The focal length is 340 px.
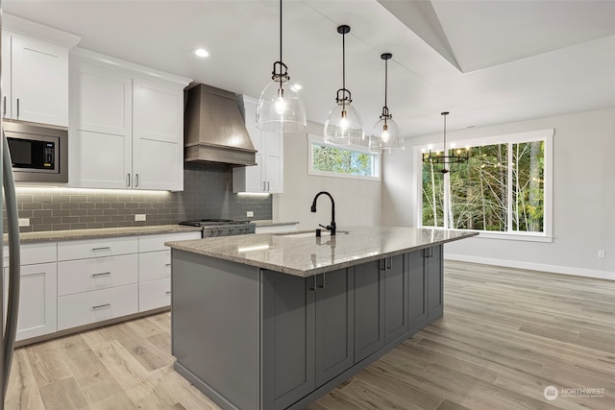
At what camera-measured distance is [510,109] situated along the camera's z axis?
5.25 metres

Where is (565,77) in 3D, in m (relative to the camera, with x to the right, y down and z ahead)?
(3.02, -1.50, 3.95)

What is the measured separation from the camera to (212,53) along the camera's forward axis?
3.32m

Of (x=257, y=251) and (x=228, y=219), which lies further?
(x=228, y=219)

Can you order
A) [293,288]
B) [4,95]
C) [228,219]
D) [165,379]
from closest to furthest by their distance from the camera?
[293,288] < [165,379] < [4,95] < [228,219]

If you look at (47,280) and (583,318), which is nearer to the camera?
(47,280)

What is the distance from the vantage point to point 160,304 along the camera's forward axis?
3.63m

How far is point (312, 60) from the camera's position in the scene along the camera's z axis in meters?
3.44

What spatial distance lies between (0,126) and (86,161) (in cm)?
297

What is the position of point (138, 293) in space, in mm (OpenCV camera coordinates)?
(-1726, 905, 3449)

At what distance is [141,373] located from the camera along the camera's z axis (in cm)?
239

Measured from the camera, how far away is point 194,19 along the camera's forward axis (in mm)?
2723

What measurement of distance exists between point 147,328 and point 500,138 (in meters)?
6.39

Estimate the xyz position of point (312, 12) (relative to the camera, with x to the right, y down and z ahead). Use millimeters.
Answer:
(41, -1487, 2607)

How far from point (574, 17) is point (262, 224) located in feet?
12.7

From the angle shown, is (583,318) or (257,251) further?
(583,318)

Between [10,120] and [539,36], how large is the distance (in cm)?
467

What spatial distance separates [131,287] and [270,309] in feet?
7.37

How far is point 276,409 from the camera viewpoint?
1854 mm

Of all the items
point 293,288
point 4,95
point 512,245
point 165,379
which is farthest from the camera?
point 512,245

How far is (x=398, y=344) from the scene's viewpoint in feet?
9.37

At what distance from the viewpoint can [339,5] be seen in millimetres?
2500

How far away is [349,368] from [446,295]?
251cm
